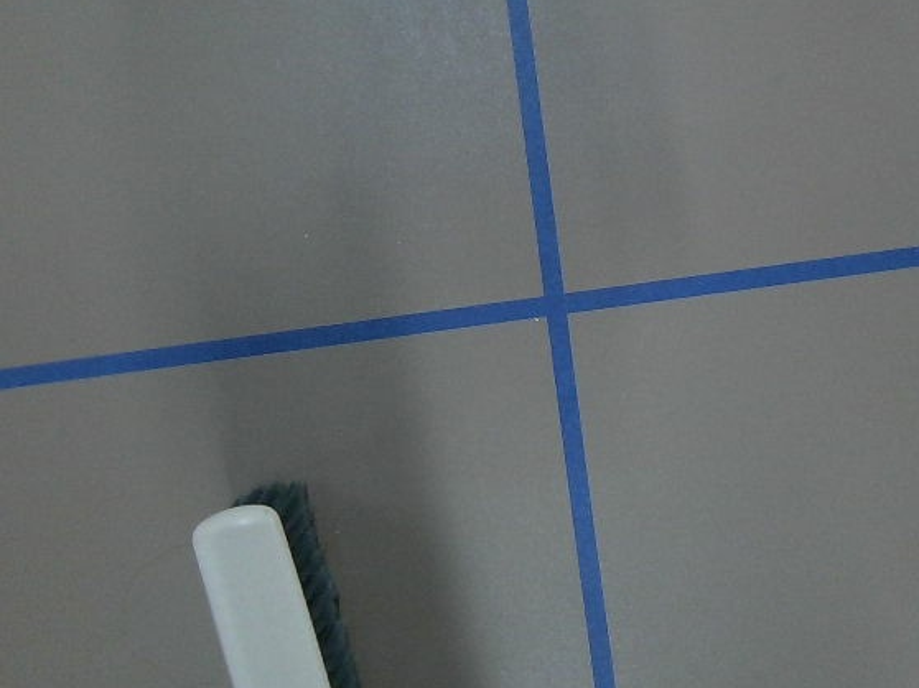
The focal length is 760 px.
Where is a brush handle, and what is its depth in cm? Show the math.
Pixel: (269, 644)
Endpoints: (220, 645), (309, 619)
Size in the image = sqrt((309 - 220)**2 + (645 - 619)**2) = 93 px
Actual size ~ 3.8 cm
Distance from the camera = focal length * actual size / size in the image = 760 * 3.8 / 93 = 31.1 cm
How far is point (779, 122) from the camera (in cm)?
37.0
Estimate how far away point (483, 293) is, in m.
0.371
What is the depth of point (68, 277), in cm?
37.1
